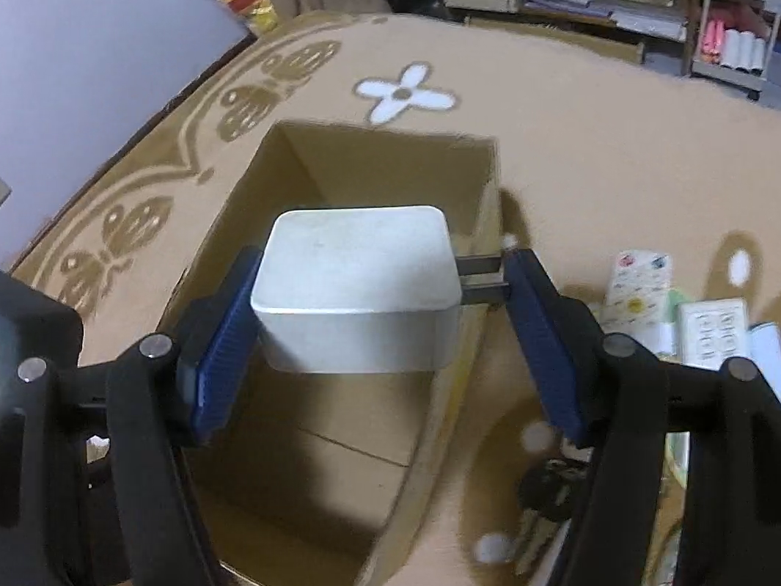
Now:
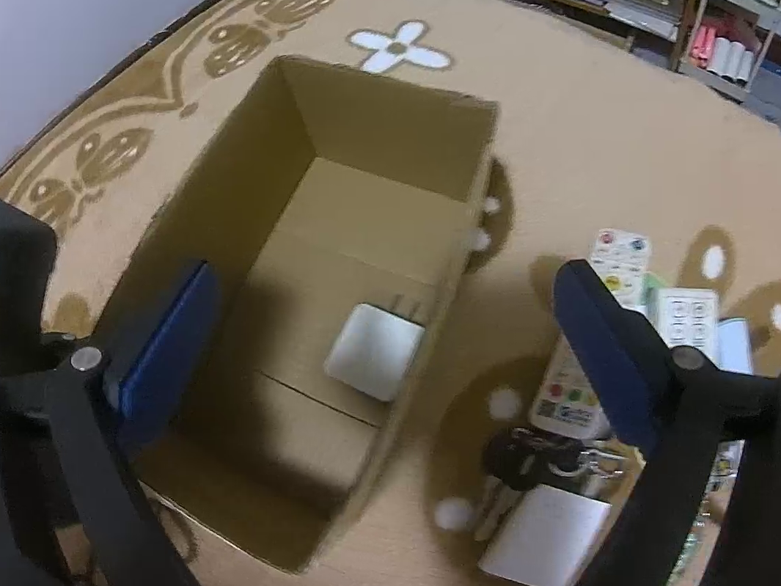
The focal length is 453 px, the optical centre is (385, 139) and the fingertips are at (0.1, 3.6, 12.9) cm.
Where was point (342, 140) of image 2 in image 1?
[350, 192]
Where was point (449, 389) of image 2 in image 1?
[480, 426]
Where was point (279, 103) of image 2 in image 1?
[285, 166]
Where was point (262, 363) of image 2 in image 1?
[299, 418]
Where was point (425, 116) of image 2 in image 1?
[426, 162]
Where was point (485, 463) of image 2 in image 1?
[520, 496]
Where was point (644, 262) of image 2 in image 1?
[667, 280]
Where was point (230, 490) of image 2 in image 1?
[268, 539]
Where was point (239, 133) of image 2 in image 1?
[247, 201]
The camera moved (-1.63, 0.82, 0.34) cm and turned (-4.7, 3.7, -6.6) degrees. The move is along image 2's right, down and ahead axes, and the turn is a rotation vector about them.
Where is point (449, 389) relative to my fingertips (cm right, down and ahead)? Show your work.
Same point in image 1: (480, 426)
Lens distortion: large, but it mostly cancels out here
Corrected for the turn = (480, 426) rotated by (4.7, -3.7, 6.6) degrees = (417, 381)
Disparity in x = 417 - 449 = -32 px
Pixels from centre = 417 - 385 = 32 px
Depth = (focal length × move right - pixels from centre × move ahead) / disparity = (453 × (-1.63) - 32 × 0.34) / (-32) = (-738.39 - 10.88) / (-32) = -749.27 / (-32) = 23.4 cm
Right of the camera ≈ 3.7 cm
Down from the camera ≈ 14.6 cm
From the fingertips = (right, down, depth) - fingertips = (3.7, 14.6, 23.4) - (0.1, 3.6, 12.9) = (3.6, 11.0, 10.5) cm
Between the fingers? no
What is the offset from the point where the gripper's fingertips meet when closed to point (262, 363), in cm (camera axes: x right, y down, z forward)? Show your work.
Same point in image 1: (299, 418)
Lens distortion: too large to triangulate
Depth ≈ 26.0 cm
Right of the camera ≈ -7.9 cm
Down from the camera ≈ 14.5 cm
From the fingertips = (right, down, depth) - fingertips = (-7.9, 14.5, 26.0) - (0.1, 3.6, 12.9) = (-8.0, 10.9, 13.1) cm
Between the fingers? no
